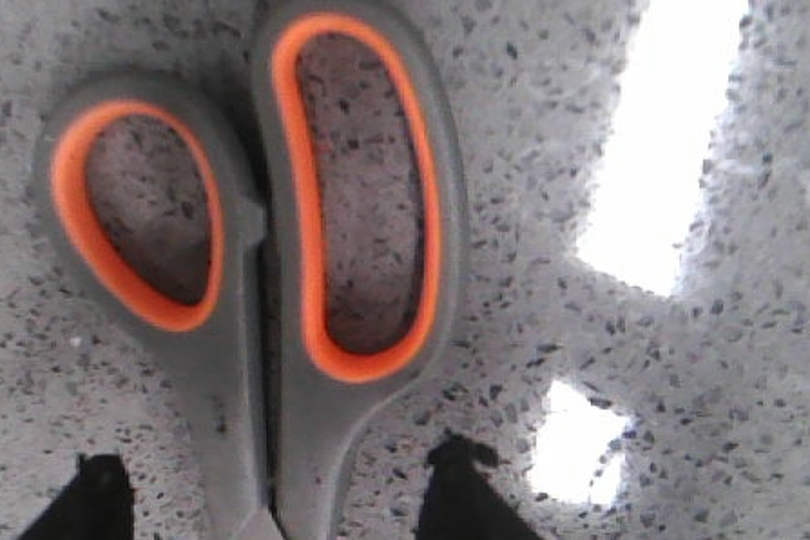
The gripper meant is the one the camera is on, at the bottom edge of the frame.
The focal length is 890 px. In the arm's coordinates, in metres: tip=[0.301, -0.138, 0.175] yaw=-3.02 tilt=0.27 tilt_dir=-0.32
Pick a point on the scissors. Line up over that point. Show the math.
Scissors: pixel (274, 493)
Where the gripper would land: (330, 400)
Gap right in the picture ≈ -0.010 m
Gap up in the picture ≈ -0.021 m
Picture right, in the arm's axes = (cos(yaw), sin(yaw)) = (cos(-3.02), sin(-3.02)) = (-0.993, -0.121)
Picture up, in the arm's axes = (-sin(yaw), cos(yaw)) = (0.121, -0.993)
Move = gap right × picture right + gap up × picture up = -0.010 × (-0.993, -0.121) + (-0.021) × (0.121, -0.993) = (0.007, 0.022) m
Goal = tip + move = (0.301, -0.138) + (0.007, 0.022) = (0.308, -0.116) m
Length of the move = √(0.007² + 0.022²) = 0.023 m
Lined up before the move (within 0.02 m)? 0.023 ≥ 0.02, so no
